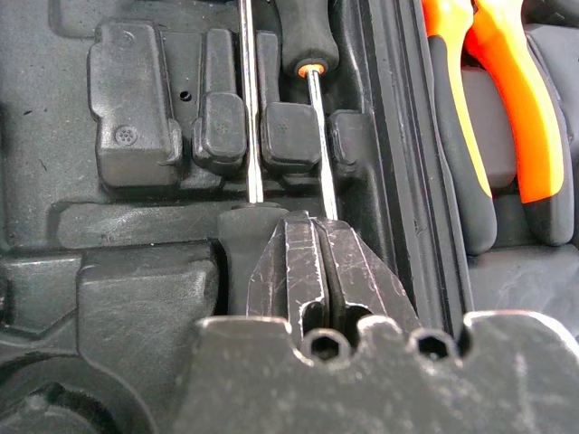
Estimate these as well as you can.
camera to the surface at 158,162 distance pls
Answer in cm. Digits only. 10.1
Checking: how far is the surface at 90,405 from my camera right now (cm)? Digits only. 9.0
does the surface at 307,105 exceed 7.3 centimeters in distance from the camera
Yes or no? Yes.
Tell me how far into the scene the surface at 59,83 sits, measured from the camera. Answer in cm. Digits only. 11.4
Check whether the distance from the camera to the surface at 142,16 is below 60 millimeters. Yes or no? No.
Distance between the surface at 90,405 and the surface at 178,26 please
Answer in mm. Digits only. 122
